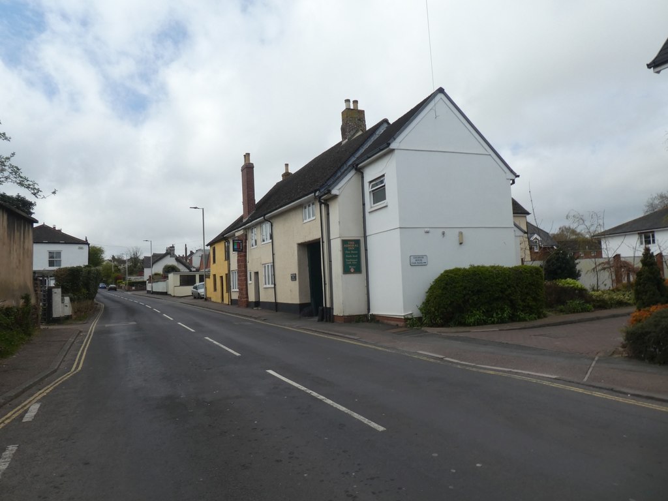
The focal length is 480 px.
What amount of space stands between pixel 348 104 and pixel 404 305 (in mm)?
13593

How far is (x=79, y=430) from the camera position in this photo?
6.27 metres

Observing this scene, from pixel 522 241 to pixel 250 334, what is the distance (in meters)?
21.5

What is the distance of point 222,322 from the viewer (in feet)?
71.2

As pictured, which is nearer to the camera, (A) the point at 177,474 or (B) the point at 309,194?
(A) the point at 177,474

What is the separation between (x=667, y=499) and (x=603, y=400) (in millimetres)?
3224

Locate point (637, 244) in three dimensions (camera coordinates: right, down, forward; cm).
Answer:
(2702, -55, 4262)

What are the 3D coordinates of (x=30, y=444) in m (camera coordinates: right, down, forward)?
(-3.69, 2.36, 5.83)

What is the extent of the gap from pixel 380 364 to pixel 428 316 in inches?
245

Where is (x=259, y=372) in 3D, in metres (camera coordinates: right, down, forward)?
(-1.50, 2.46, 9.62)

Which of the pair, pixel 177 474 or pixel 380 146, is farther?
pixel 380 146

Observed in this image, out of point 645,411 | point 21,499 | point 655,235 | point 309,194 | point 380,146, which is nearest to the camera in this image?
point 21,499

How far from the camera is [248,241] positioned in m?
31.7

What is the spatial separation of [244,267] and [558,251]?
19319 millimetres

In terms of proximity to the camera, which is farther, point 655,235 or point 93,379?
point 655,235

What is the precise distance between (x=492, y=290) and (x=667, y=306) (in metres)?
6.22

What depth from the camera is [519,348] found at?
36.9 feet

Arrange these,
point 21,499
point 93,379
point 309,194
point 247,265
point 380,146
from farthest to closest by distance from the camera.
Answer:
point 247,265 > point 309,194 > point 380,146 > point 93,379 > point 21,499

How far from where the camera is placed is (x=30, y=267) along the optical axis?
18969 millimetres

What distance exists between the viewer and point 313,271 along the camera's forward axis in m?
23.7

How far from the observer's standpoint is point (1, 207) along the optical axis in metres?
15.8

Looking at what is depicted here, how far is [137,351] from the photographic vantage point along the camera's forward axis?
13422 mm

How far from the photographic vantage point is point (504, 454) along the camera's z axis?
191 inches
